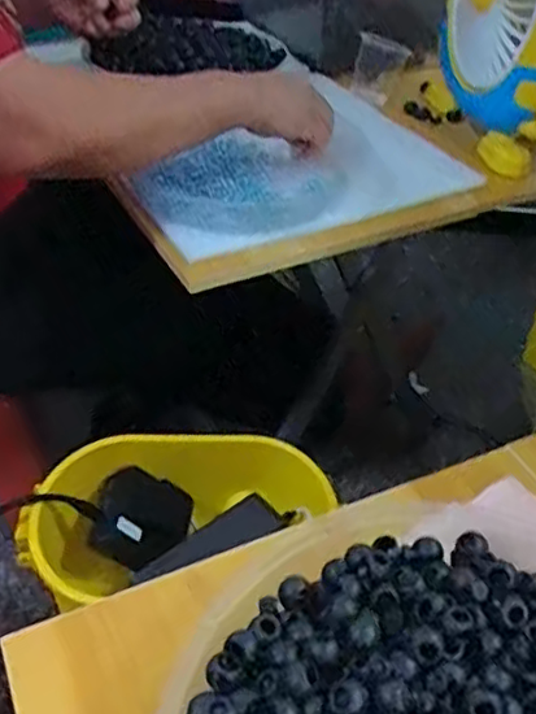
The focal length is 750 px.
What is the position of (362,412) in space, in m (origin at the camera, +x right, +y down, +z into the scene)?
(0.153, 0.089, 1.194)

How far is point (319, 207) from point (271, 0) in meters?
0.503

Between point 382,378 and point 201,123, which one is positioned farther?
point 382,378

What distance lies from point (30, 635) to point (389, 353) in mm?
891

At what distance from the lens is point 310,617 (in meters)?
0.331

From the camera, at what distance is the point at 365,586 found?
0.341 metres

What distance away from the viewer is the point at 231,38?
0.820m

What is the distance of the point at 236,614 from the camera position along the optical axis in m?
0.329

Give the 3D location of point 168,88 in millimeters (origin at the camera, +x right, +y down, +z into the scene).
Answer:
(-80, -216, 611)

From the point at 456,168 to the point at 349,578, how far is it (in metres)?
0.495

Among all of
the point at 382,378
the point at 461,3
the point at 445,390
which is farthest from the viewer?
the point at 445,390

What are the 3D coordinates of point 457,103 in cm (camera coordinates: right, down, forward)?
(21.4, -28.5, 82.9)

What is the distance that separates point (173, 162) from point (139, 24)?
234 millimetres

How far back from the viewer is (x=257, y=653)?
0.318 meters

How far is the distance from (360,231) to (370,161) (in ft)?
0.278

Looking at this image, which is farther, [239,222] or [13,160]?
[239,222]

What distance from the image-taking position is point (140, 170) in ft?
2.113

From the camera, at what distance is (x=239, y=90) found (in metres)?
0.655

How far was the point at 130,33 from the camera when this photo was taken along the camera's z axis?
0.788 meters

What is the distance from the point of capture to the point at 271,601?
1.120 feet

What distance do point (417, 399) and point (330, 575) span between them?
3.044ft

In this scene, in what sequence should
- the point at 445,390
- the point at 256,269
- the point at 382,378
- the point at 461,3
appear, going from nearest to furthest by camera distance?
the point at 256,269, the point at 461,3, the point at 382,378, the point at 445,390

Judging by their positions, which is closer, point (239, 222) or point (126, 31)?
point (239, 222)
